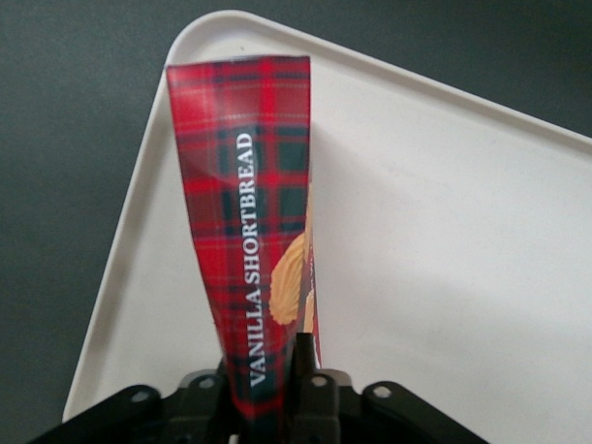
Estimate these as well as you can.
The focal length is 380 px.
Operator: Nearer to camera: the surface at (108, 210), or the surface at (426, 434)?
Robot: The surface at (426, 434)
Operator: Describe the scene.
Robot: A red and dark tartan package labelled "VANILLA SHORTBREAD" is at the black gripper's jaws. Behind it is a white tray with a rounded corner, lying on a dark grey surface.
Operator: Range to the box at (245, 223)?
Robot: About 0.106 meters
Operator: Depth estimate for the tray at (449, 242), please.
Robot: About 0.215 meters
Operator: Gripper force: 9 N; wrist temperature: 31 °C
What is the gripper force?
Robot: The gripper force is 9 N.
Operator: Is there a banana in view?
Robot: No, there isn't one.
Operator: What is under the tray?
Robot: A dark grey surface is under the tray.
